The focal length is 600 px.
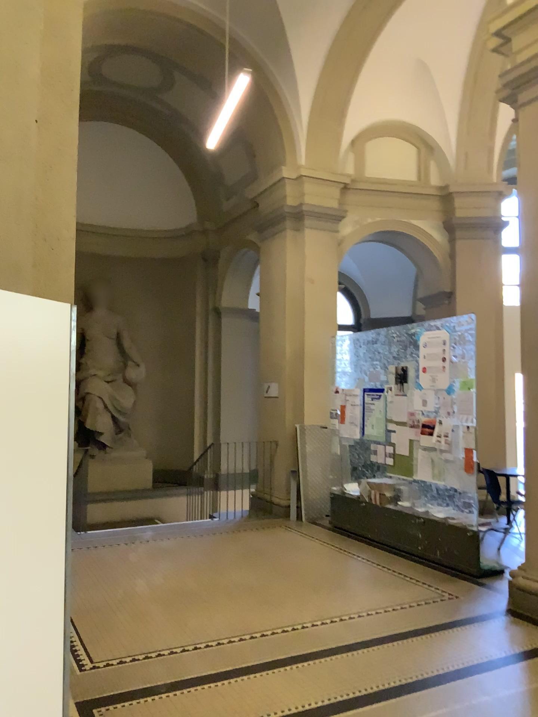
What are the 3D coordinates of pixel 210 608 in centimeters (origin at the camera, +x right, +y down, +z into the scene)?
(-44, 195, 453)

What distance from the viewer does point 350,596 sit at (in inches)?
193

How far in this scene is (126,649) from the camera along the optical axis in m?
3.73

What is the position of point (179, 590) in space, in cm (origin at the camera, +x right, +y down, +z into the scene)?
(-73, 197, 491)

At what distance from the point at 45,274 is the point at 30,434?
2.72ft

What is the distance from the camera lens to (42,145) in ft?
8.41

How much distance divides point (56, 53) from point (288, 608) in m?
3.97

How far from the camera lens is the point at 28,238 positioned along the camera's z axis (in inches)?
95.7

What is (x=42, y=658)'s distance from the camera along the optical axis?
6.33ft

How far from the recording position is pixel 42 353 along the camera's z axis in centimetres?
196

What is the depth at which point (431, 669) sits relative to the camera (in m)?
3.57

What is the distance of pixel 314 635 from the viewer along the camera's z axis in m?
4.06

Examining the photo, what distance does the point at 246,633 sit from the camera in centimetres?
407

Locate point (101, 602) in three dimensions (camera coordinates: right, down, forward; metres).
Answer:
(-1.27, 1.91, 4.55)

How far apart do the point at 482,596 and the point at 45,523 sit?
4.04m
